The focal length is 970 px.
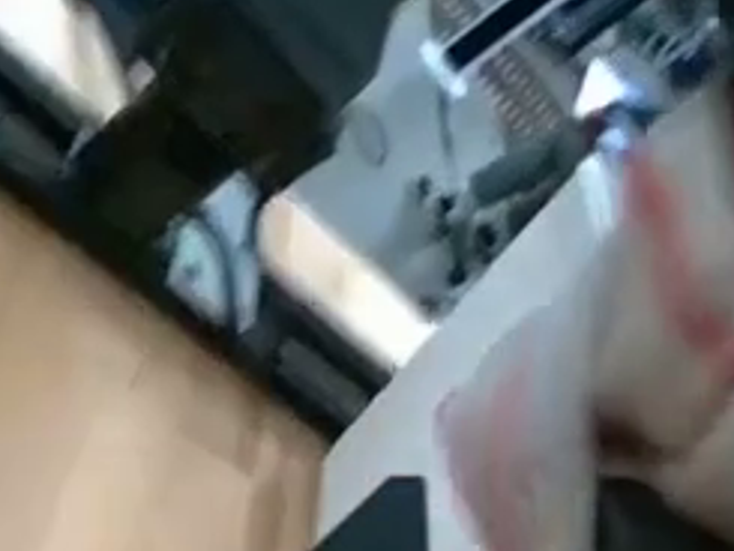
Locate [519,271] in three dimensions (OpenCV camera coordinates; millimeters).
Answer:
(67, -1, 423)

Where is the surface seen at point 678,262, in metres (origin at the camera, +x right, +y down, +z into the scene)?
(0.028, -0.001, 0.087)

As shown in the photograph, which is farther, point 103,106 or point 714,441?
point 103,106

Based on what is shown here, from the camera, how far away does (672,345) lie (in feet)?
0.285

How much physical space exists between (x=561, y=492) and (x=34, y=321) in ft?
1.209

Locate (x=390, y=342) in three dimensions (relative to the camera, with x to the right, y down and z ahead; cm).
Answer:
(1.7, 4.7, 65.9)

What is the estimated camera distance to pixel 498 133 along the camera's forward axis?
3818 millimetres

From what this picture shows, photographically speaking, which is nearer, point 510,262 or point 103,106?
point 510,262

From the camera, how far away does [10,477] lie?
14.64 inches

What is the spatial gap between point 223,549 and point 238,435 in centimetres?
7.2

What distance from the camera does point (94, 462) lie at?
0.409m

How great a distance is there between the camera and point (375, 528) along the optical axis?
0.285 feet

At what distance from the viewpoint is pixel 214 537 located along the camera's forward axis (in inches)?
17.28

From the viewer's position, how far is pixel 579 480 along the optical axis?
9.9cm

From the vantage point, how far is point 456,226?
3.100 meters

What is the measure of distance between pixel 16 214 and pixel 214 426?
0.448 ft

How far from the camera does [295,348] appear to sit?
550 millimetres

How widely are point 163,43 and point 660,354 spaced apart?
365 mm

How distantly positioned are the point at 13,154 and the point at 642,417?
1.345 ft

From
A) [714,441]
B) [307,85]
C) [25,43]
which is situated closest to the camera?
[714,441]

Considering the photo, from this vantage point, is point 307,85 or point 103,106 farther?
point 103,106

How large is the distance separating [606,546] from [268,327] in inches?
17.66

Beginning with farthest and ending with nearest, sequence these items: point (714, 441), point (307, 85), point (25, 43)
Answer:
point (25, 43), point (307, 85), point (714, 441)
